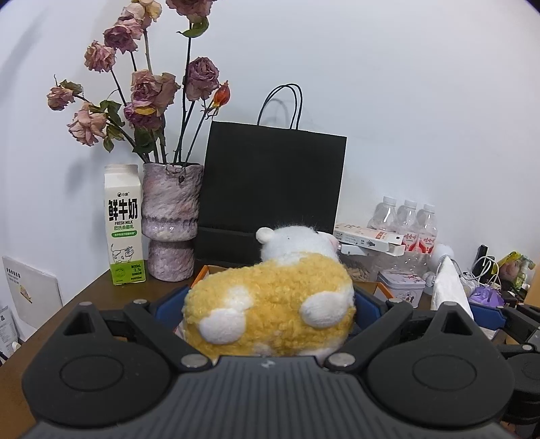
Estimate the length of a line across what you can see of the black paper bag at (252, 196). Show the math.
True size: about 25.1 cm
Opposite edges: (201, 189), (336, 208)
Apparent size = sqrt((336 - 201)^2 + (208 - 189)^2) = 136 px
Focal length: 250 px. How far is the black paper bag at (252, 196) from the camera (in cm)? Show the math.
Depth = focal length * true size / apparent size = 250 * 25.1 / 136 = 46.1 cm
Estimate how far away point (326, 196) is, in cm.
44.4
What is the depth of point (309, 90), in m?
0.507
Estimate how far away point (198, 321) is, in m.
0.106
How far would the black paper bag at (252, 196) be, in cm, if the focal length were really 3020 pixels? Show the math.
Depth = focal length * true size / apparent size = 3020 * 25.1 / 136 = 557.4 cm
